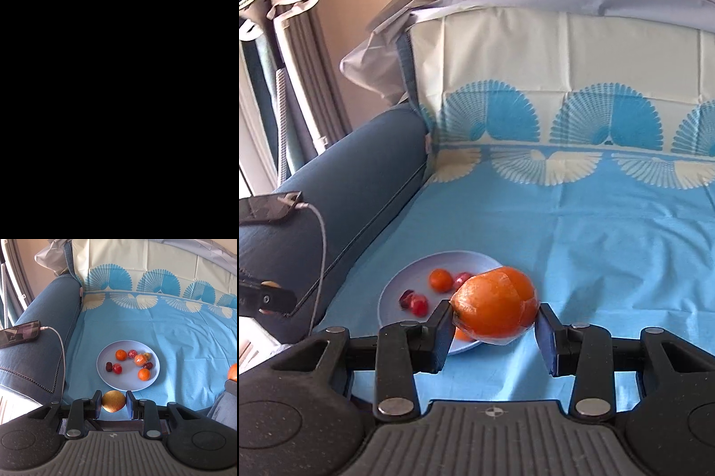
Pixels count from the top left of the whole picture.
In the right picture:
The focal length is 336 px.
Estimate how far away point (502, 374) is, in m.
0.376
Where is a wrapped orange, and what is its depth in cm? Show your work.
Location: (497, 305)
Endpoints: (454, 314), (537, 298)
Size in the image = sqrt((537 - 454)^2 + (314 - 298)^2) = 85 px
True size: about 3.3 cm
Depth = focal length * true size / size in the image = 336 * 3.3 / 85 = 13.0 cm
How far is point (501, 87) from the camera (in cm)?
76.1
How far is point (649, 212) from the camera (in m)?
0.579
